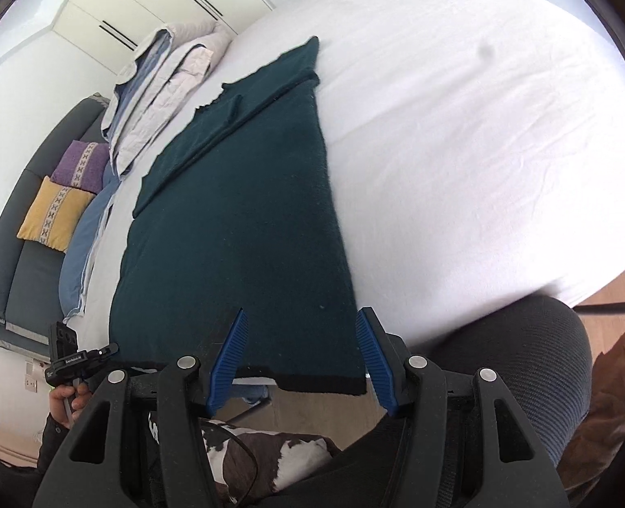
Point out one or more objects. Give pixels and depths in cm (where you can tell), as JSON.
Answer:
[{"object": "dark sofa", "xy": [19, 271]}, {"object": "purple cushion", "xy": [80, 166]}, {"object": "garment", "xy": [247, 231], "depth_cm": 21.1}, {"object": "yellow cushion", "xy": [51, 214]}, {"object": "folded pale quilt", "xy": [165, 76], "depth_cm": 65.6}]

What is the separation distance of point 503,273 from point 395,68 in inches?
8.53

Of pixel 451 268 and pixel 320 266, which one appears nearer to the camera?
pixel 451 268

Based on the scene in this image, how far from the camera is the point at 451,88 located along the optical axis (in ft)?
0.50

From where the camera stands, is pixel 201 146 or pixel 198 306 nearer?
pixel 198 306

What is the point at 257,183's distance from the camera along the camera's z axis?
0.23 metres

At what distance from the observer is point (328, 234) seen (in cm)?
16.9

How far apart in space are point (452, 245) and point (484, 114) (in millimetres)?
103

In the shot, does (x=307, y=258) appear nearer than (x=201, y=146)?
Yes

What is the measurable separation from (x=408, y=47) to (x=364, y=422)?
704mm

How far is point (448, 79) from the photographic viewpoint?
156mm

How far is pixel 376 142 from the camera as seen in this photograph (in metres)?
0.18

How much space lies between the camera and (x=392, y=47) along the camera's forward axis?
0.21 m

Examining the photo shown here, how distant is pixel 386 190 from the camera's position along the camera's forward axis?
15.9 centimetres

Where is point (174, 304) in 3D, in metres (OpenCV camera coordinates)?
(-0.148, 0.055, 0.242)

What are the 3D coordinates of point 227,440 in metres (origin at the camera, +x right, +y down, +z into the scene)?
(-0.097, 0.220, 0.227)

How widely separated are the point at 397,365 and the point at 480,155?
13.5 centimetres

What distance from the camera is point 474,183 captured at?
12.5 centimetres
